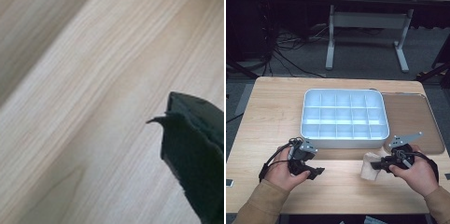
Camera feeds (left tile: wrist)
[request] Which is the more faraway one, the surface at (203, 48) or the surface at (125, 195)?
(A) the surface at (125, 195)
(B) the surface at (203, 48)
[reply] (B) the surface at (203, 48)
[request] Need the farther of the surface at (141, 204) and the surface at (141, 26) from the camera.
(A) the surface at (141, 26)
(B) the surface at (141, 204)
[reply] (A) the surface at (141, 26)
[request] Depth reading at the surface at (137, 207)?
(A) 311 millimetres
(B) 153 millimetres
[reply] (B) 153 millimetres
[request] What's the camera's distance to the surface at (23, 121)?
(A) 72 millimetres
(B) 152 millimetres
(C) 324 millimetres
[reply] (B) 152 millimetres
